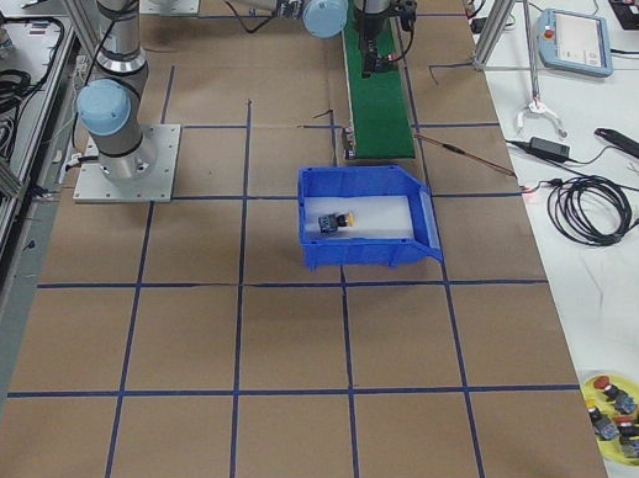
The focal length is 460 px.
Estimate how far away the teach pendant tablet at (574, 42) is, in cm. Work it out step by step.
Opposite edges: (537, 37), (611, 47)
True span ≈ 23.9 cm
Span in the image = √((611 - 537)² + (47 - 37)²) = 75 px
Depth = focal length × true span / span in the image = 460 × 23.9 / 75 = 146.6 cm
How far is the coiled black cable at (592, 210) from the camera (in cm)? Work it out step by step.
Opposite edges: (565, 180), (620, 239)
True span ≈ 20.6 cm
Span in the image = √((620 - 565)² + (239 - 180)²) = 81 px
Depth = focal length × true span / span in the image = 460 × 20.6 / 81 = 117.0 cm
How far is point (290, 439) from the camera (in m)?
0.904
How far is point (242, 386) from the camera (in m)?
0.951
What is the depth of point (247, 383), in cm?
95.3
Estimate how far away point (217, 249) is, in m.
1.109
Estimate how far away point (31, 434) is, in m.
0.907
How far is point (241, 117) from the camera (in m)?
1.312
